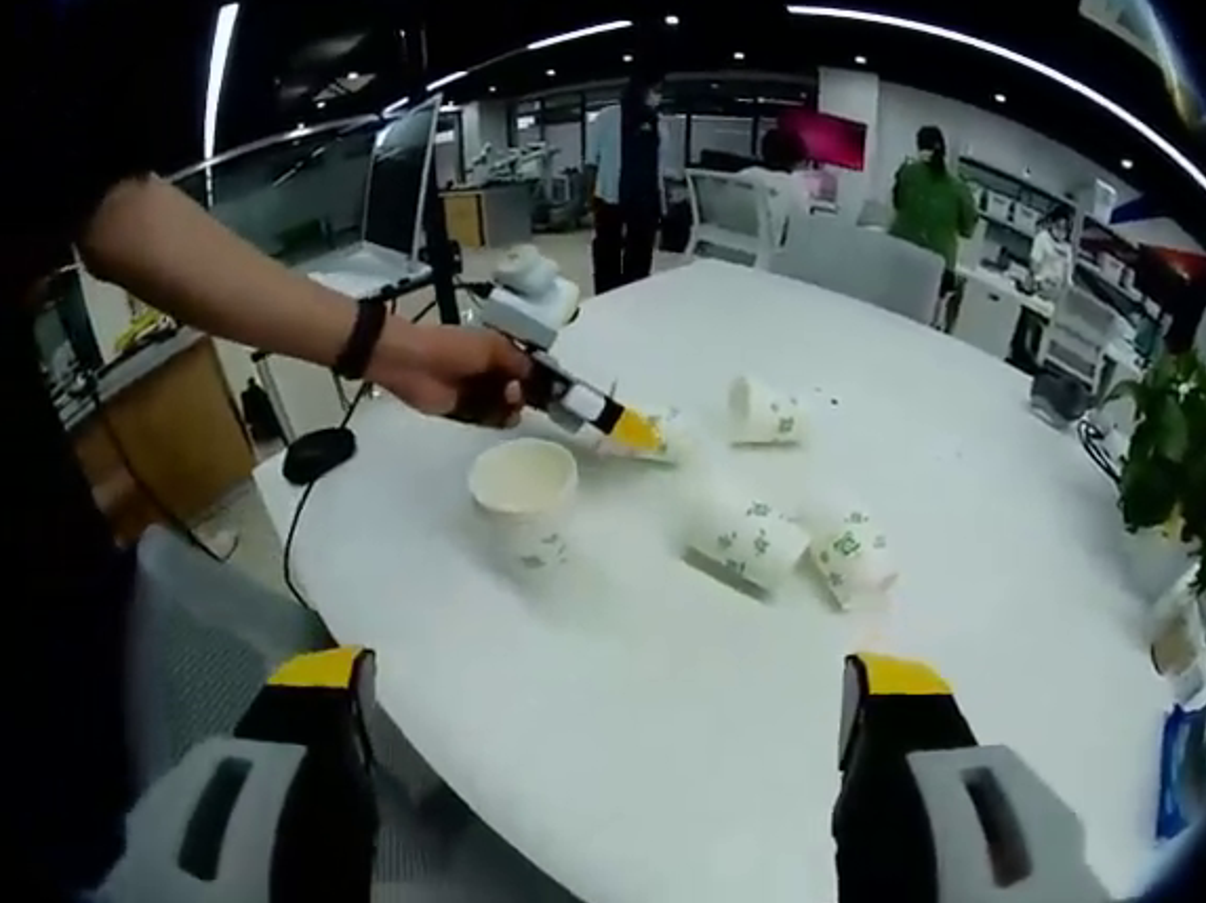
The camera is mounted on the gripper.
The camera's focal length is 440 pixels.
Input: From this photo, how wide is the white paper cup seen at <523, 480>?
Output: Approx. 5.8 centimeters
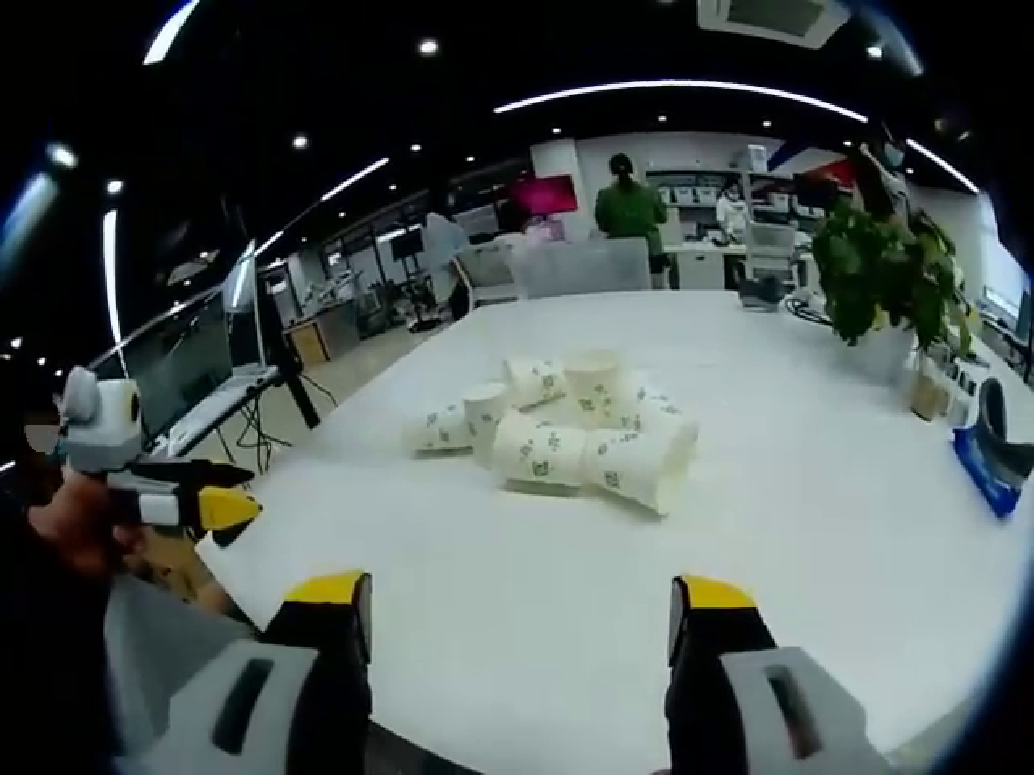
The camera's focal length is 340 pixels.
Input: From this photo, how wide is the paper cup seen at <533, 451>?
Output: Approx. 5.7 centimeters
